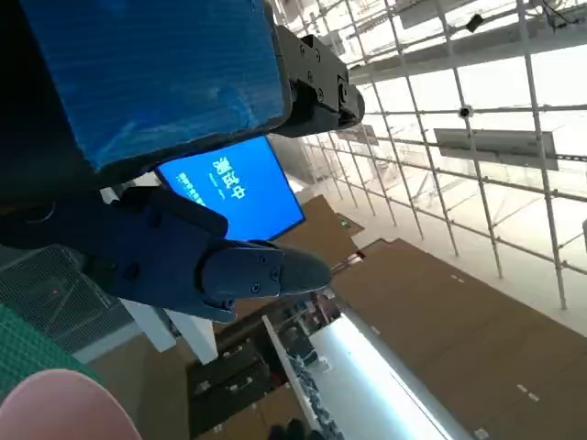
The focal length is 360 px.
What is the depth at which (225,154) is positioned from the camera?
1.154 metres

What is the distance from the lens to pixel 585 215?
2.584 metres

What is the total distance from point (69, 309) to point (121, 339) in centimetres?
20.2

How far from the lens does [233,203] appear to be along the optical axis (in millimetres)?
1179

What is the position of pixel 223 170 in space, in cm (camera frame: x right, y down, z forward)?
(-22.2, -16.5, 115.7)

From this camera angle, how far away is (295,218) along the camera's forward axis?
4.143 ft

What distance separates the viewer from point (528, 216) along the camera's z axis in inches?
119.40

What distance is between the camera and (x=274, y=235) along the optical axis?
4.067 ft

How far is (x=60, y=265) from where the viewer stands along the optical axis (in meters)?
1.201

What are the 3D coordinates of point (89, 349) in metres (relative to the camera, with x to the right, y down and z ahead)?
(-0.701, 0.440, 1.231)

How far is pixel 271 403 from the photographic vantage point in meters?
2.439

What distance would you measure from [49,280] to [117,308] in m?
0.236

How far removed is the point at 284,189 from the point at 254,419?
1.830 m

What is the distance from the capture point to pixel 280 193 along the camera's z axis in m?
1.232

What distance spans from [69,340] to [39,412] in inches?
43.40

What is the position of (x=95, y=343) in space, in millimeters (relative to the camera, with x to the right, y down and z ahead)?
(-678, 418, 1230)
